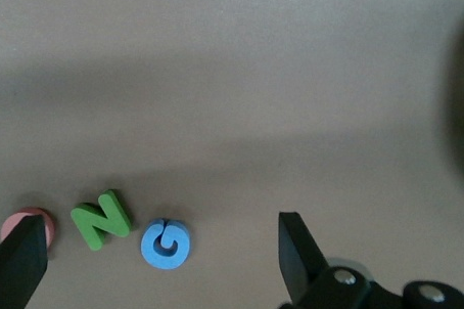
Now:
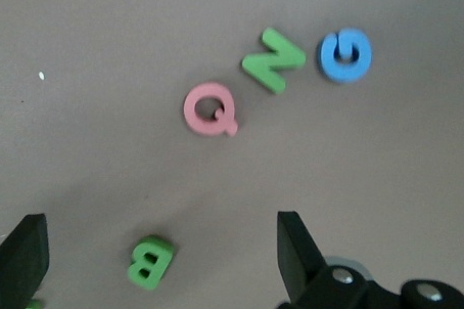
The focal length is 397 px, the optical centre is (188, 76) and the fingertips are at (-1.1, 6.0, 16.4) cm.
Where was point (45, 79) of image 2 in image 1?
out of view
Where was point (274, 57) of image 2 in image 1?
[100, 220]
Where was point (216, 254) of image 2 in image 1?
out of view
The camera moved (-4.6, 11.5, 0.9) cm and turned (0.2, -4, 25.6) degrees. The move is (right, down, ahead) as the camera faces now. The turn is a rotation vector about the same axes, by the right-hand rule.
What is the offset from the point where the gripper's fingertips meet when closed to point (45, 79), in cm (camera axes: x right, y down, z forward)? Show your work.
Same point in image 1: out of view, so can't triangulate
Depth by eye ≈ 25.6 cm
Right of the camera = (x − centre x) × depth ÷ focal length = (45 − 188) × 25.6 ÷ 397 = -9.2 cm
Down from the camera = (y − centre y) × depth ÷ focal length = (79 − 76) × 25.6 ÷ 397 = 0.2 cm
From the fingertips = (right, down, depth) − fingertips = (-9.2, 0.2, 25.6) − (-1.1, 6.0, 16.4) = (-8.1, -5.8, 9.2) cm
Between the fingers? no
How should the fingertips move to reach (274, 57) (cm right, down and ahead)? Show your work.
Same point in image 1: (100, 220)
Lens distortion: small
Corrected for the turn = (100, 220) rotated by (-0.2, 4, -25.6) degrees = (198, 238)
Disparity in y = 238 − 57 = 181 px
Pixels from centre = 238 − 76 = 162 px
Depth = (focal length × move down − pixels from centre × move ahead) ÷ disparity = (397 × 11.5 − 162 × 0.9) ÷ 181 = (4565.5 − 145.8) ÷ 181 = 4419.7 ÷ 181 = 24.4 cm
Right of the camera = (x − centre x) × depth ÷ focal length = (274 − 188) × 24.4 ÷ 397 = 5.3 cm
Down from the camera = (y − centre y) × depth ÷ focal length = (57 − 76) × 24.4 ÷ 397 = -1.2 cm
From the fingertips = (right, down, depth) − fingertips = (5.3, -1.2, 24.4) − (-1.1, 6.0, 16.4) = (6.4, -7.2, 8.0) cm
Between the fingers? no
